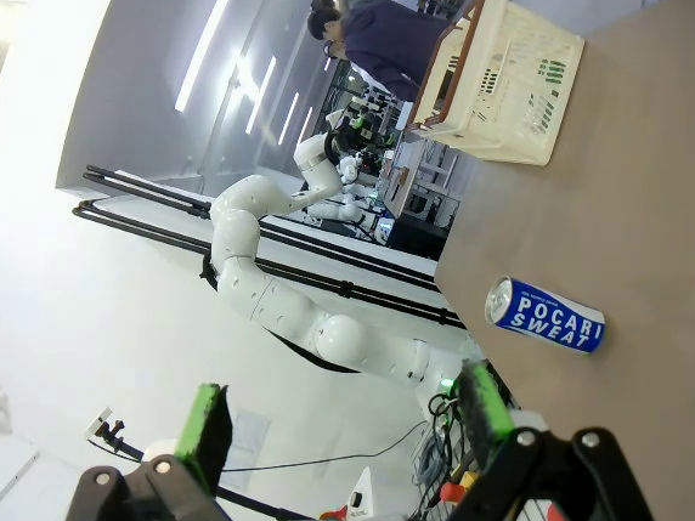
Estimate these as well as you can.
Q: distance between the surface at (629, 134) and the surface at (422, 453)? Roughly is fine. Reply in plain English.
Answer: The surface at (629, 134) and the surface at (422, 453) are 1.0 m apart.
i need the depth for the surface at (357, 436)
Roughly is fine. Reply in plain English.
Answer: The range from the camera to the surface at (357, 436) is 2.1 m.
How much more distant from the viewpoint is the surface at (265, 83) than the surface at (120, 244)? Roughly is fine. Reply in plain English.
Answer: Measured from the camera, the surface at (265, 83) sits behind the surface at (120, 244) by 2.7 m.
